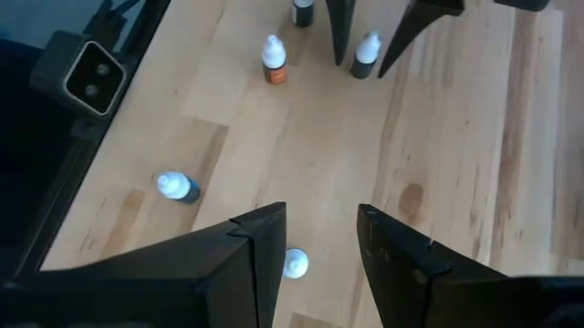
Question: Suppose a half-photo thumbnail must include the small white-capped bottle at (179, 188). Which half, right or left, should it show?
(A) left
(B) right
Answer: A

Question: Which arrow key, right or left, moves a cursor on this image from the small white-capped bottle at (179, 188) toward the white cap at (275, 51)?
(A) right
(B) left
Answer: A

